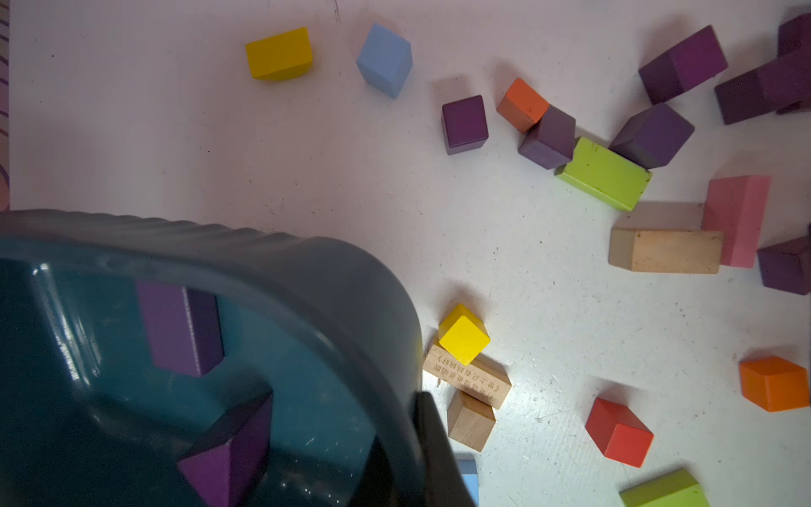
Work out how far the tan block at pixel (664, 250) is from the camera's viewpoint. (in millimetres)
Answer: 203 millimetres.
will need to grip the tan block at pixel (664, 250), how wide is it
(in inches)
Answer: 1.1 inches.
